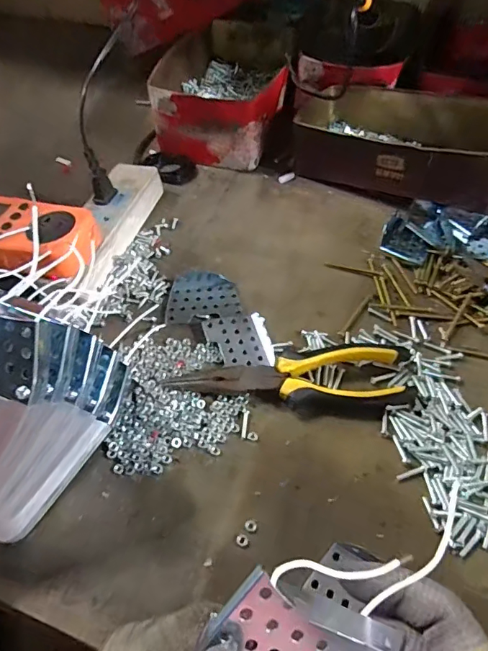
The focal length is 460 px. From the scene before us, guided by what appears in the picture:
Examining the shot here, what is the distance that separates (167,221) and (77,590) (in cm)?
34.5

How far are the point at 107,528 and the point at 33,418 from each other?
10.3 centimetres

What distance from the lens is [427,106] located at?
1.749 feet

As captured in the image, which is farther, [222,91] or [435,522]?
[222,91]

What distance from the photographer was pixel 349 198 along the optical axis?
0.525m

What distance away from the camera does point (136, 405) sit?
36.0 centimetres

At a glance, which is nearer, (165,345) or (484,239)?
(165,345)

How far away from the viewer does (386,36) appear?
1.968 ft

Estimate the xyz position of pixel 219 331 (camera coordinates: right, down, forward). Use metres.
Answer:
(-0.021, 0.005, 0.399)

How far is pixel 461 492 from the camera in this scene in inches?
12.59

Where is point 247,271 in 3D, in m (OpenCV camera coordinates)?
(0.003, -0.054, 0.456)

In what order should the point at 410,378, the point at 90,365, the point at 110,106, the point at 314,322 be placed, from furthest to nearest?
1. the point at 110,106
2. the point at 314,322
3. the point at 410,378
4. the point at 90,365

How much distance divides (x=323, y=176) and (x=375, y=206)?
0.074m

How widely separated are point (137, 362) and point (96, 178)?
19.3cm

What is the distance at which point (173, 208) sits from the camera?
0.508 m

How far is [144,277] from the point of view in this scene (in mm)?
444

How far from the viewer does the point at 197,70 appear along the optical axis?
62.4cm

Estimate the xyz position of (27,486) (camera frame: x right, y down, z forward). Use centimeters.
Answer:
(-13.7, 10.2, 29.3)

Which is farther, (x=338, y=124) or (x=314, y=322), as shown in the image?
(x=338, y=124)

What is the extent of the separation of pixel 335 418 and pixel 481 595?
142 millimetres

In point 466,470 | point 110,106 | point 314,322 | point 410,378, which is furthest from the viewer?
point 110,106

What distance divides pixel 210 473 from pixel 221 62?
570 mm

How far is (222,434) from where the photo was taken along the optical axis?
0.347 meters
